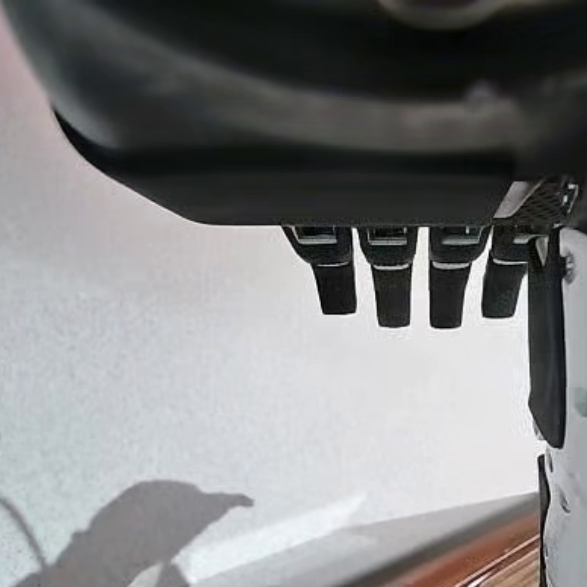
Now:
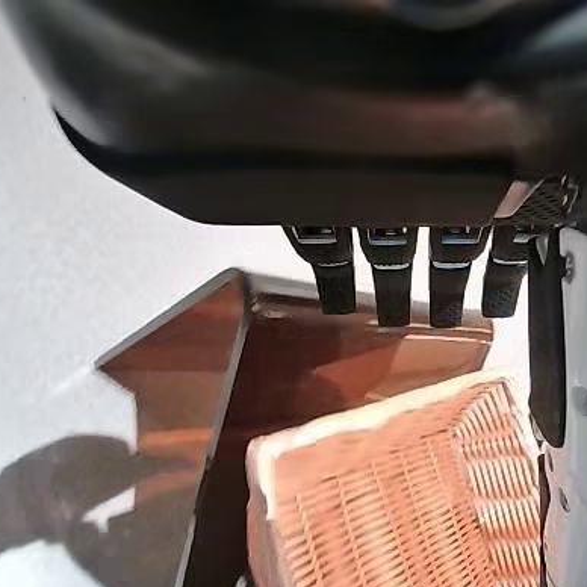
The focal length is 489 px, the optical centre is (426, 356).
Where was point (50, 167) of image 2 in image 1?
[46, 387]
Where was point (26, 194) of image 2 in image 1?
[22, 428]
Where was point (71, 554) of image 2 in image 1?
out of view
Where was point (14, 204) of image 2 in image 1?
[10, 445]
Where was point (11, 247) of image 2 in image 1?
[10, 498]
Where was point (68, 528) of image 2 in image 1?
out of view
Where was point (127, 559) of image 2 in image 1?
out of view
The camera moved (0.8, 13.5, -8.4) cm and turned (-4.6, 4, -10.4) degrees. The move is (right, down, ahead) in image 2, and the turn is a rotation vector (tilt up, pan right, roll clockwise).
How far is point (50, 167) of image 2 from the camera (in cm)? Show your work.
Match in image 1: (46, 387)
Lens distortion: small
Corrected for the turn = (46, 387) rotated by (4.6, -4, 10.4) degrees = (-9, 272)
Shift in y = 272 − 167 = 105 px
Pixels from centre = 272 − 356 = -84 px
Depth = (focal length × move down − pixels from centre × move ahead) ÷ shift = (489 × 13.5 − (-84) × (-8.4)) ÷ 105 = (6601.5 − 705.6) ÷ 105 = 5895.9 ÷ 105 = 56.2 cm
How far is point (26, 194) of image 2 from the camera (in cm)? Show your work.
Match in image 1: (22, 428)
Lens distortion: small
Corrected for the turn = (22, 428) rotated by (4.6, -4, 10.4) degrees = (-41, 310)
Shift in y = 310 − 194 = 116 px
Pixels from centre = 310 − 356 = -46 px
Depth = (focal length × move down − pixels from centre × move ahead) ÷ shift = (489 × 13.5 − (-46) × (-8.4)) ÷ 116 = (6601.5 − 386.4) ÷ 116 = 6215.1 ÷ 116 = 53.6 cm
